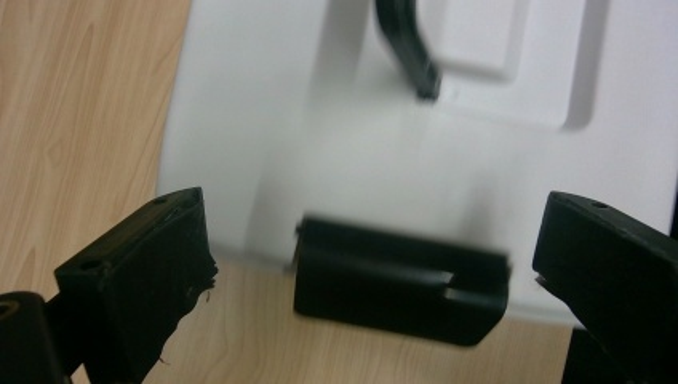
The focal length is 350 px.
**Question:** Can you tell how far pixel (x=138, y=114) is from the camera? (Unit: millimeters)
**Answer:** I'd estimate 264 mm.

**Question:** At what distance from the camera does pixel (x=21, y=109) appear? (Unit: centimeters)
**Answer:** Around 26.6 cm.

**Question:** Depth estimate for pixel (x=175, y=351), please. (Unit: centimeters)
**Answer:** Depth: 25.7 cm.

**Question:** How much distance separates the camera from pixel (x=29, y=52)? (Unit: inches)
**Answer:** Somewhere near 10.5 in.

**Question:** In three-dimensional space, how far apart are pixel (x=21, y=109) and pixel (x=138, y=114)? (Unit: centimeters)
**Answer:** Close to 9.2 cm.

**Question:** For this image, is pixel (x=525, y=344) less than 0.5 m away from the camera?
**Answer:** Yes.

